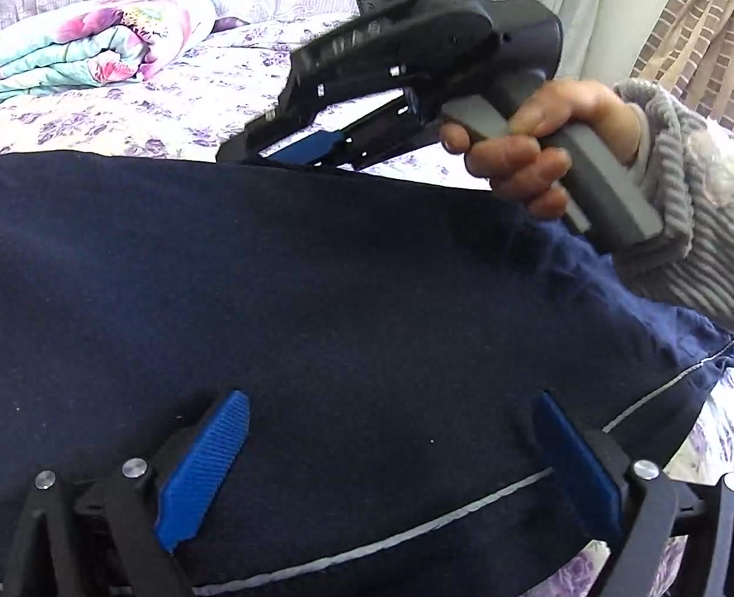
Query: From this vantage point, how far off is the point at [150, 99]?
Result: around 27.9cm
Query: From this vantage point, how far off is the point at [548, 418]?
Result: around 9.5cm
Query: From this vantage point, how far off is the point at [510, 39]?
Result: around 11.1cm
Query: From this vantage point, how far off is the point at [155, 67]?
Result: around 32.4cm
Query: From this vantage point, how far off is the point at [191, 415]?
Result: around 10.2cm
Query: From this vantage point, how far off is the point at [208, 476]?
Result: around 8.0cm
